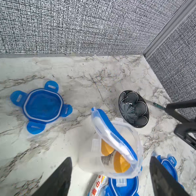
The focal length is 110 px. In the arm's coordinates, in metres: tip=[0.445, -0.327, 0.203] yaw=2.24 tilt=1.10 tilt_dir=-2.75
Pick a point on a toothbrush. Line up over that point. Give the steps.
Toothbrush: at (111, 134)
Going straight down, the gripper lands at: (68, 169)
Gap right in the picture ~ 0.020 m
Gap up in the picture ~ 0.032 m
Picture right, in the arm's axes = (cos(yaw), sin(yaw)) = (cos(2.24), sin(2.24)) = (-0.620, 0.784)
Picture up, in the arm's axes = (-sin(yaw), cos(yaw)) = (-0.784, -0.620)
Move = gap right * picture right + gap up * picture up = 0.020 * (-0.620, 0.784) + 0.032 * (-0.784, -0.620) = (-0.037, -0.004) m
Target = tip + move = (0.445, -0.327) + (-0.037, -0.004) = (0.408, -0.331) m
Length of the move = sqrt((-0.037)**2 + (-0.004)**2) = 0.037 m
Already lined up (within 0.02 m)? 0.037 >= 0.02, so no
